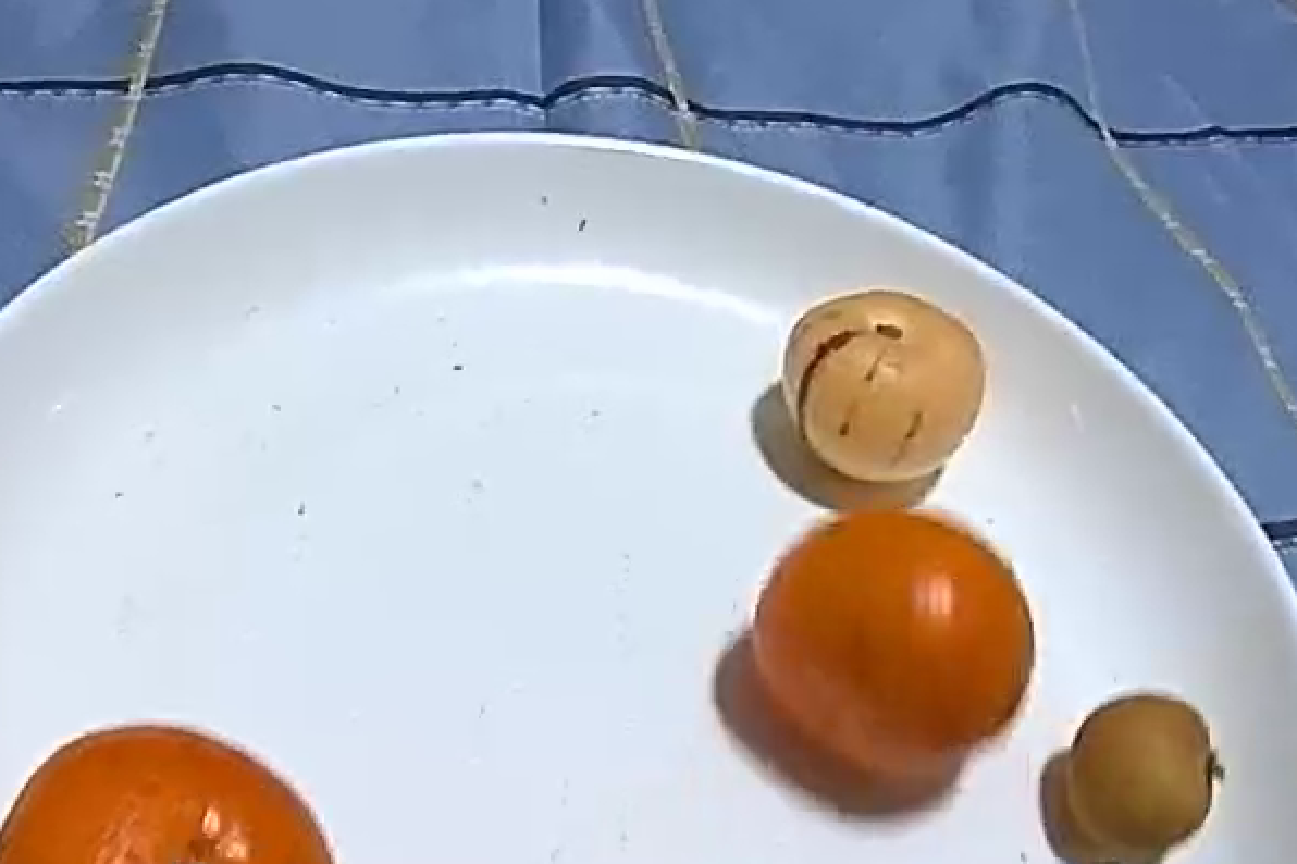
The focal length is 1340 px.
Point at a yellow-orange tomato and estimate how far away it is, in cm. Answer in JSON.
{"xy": [886, 643], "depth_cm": 20.3}
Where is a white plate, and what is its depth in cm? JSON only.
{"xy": [366, 466], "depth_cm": 25.2}
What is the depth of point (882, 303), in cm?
26.0
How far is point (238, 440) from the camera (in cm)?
24.7
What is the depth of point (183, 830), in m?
0.154
